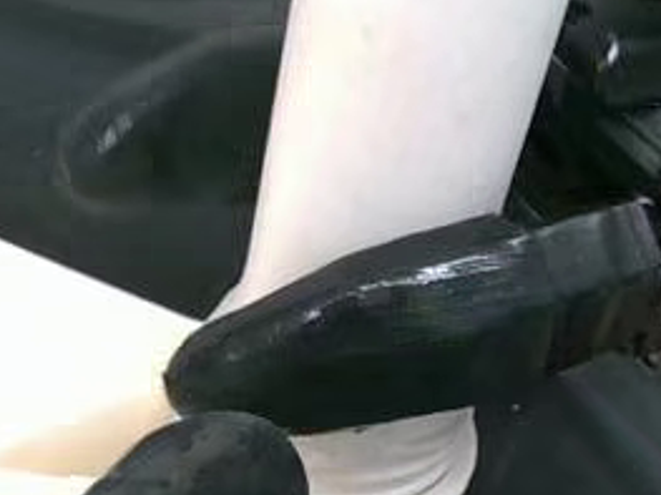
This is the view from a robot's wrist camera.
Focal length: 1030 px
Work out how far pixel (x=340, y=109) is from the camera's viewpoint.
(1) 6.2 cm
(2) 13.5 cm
2
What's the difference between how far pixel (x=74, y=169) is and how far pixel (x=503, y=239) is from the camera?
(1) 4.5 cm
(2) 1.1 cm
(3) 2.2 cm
1
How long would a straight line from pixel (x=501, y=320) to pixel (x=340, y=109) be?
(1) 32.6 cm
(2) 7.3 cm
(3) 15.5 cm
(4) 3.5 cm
4
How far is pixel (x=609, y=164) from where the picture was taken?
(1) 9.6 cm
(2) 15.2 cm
2
